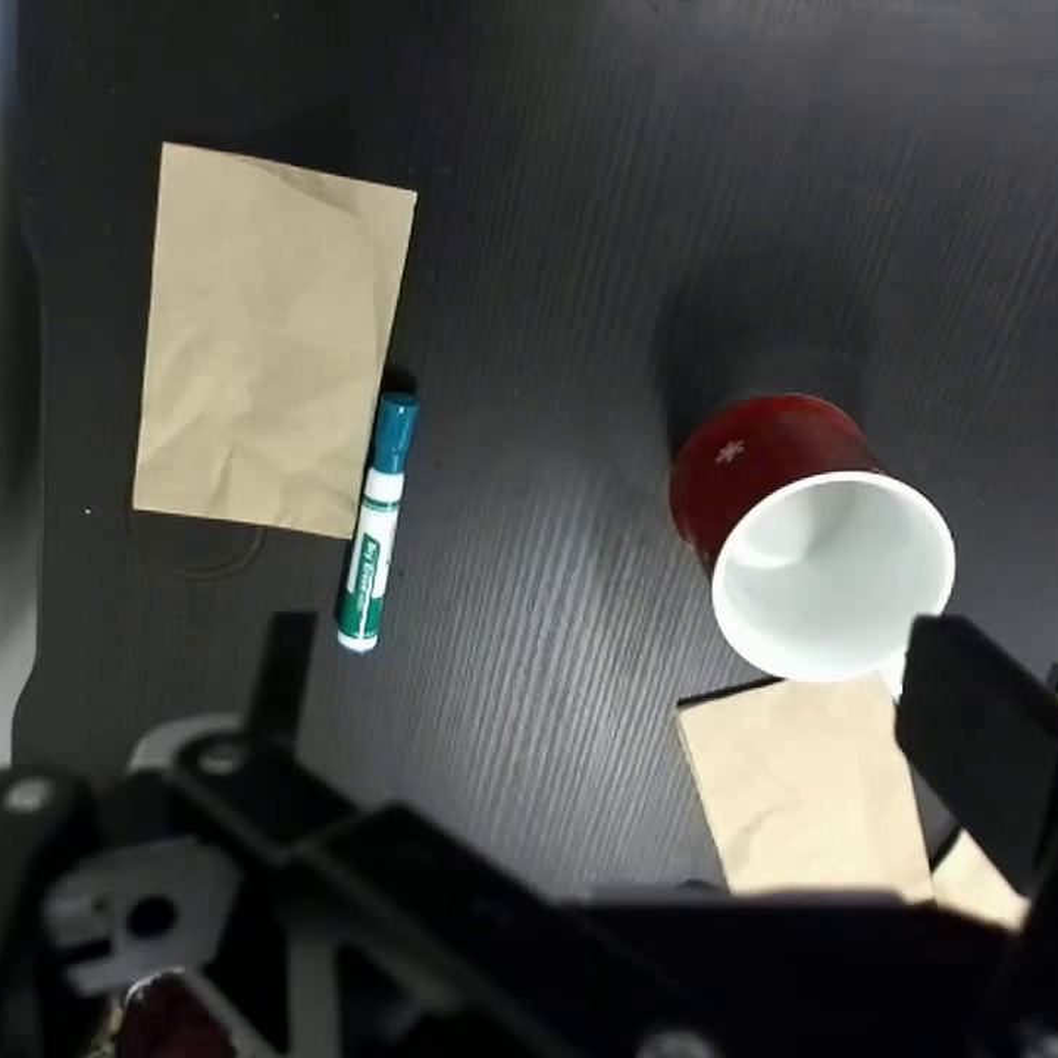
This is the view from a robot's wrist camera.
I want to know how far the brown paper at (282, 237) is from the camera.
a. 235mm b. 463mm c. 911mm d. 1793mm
b
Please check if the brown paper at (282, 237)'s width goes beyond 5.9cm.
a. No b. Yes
b
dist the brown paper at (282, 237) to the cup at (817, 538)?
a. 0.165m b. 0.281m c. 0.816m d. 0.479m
b
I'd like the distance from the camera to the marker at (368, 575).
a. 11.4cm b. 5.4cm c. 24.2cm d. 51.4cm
d
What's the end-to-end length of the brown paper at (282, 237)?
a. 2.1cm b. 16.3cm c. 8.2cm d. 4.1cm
b
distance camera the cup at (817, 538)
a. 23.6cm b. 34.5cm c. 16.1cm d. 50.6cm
d
